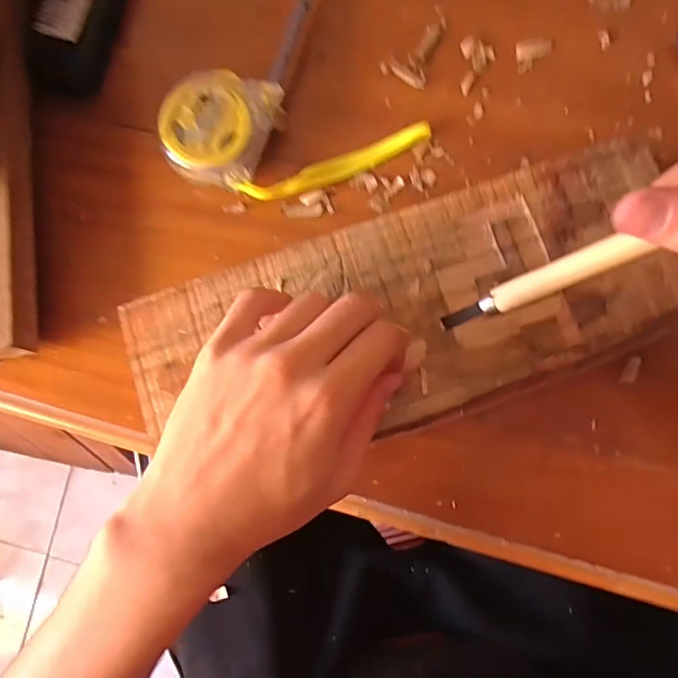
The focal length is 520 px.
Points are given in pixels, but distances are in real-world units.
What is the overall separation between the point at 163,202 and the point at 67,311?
0.323 feet

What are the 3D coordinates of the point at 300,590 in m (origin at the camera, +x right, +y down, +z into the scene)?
(-0.029, 0.188, 0.375)

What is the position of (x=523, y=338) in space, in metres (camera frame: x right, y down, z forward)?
(0.098, 0.000, 0.279)

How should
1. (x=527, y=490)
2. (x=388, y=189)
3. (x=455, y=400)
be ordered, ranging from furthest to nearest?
(x=388, y=189)
(x=527, y=490)
(x=455, y=400)

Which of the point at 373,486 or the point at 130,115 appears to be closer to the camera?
the point at 373,486

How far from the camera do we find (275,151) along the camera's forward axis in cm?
35.2

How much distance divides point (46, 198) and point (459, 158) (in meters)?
0.279

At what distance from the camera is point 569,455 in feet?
0.997

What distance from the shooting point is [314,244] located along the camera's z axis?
0.297 metres

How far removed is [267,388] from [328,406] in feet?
0.087

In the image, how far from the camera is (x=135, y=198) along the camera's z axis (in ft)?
1.177

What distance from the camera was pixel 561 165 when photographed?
29.4 centimetres

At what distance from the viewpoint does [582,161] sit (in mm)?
293

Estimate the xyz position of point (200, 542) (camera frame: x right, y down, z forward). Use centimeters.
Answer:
(-5.7, 8.4, 20.7)

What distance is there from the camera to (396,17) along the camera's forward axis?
36.1 cm

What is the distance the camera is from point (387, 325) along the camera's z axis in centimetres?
24.0

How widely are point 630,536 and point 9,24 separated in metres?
0.489

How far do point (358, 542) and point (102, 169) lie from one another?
1.082ft

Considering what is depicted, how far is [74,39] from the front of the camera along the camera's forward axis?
1.160 feet

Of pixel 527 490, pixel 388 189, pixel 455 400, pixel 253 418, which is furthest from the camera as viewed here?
pixel 388 189

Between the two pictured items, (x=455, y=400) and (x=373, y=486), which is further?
(x=373, y=486)

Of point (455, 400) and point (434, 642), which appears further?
point (434, 642)

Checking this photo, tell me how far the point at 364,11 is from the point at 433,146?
4.24 inches
